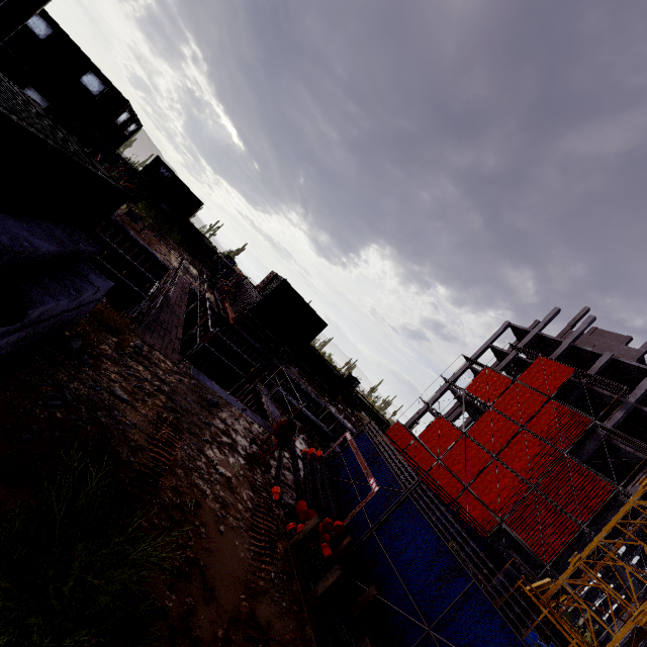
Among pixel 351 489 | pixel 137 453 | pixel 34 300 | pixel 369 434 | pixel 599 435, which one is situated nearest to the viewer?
pixel 34 300

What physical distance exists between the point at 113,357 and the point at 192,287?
15426 millimetres

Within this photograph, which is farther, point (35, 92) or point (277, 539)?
point (35, 92)

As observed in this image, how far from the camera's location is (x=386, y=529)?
7.11 meters

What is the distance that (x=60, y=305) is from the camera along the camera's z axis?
15.2ft

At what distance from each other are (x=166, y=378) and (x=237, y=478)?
9.86 ft

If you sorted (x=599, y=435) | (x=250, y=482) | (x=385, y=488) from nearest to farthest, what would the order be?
(x=250, y=482)
(x=385, y=488)
(x=599, y=435)

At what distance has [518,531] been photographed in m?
28.1

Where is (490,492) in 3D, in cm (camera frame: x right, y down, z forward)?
(1518, 1537, 2936)

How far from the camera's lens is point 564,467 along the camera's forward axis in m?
28.4

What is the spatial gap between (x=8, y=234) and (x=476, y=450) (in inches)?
1471

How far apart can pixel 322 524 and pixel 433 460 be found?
1247 inches

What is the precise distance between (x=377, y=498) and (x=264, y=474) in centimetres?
287

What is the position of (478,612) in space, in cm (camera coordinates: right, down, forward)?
(253, 470, 527)

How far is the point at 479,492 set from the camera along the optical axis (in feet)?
98.2

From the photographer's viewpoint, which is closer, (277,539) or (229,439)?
(277,539)

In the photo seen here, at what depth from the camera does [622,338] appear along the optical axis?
41031mm

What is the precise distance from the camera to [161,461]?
5.32 m

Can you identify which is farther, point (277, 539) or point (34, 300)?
point (277, 539)

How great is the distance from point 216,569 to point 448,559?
13.7 ft

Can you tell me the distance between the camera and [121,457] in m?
4.70

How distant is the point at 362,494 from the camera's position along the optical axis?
859 cm

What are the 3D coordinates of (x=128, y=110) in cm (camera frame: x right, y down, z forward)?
(-1131, -1236, 1880)
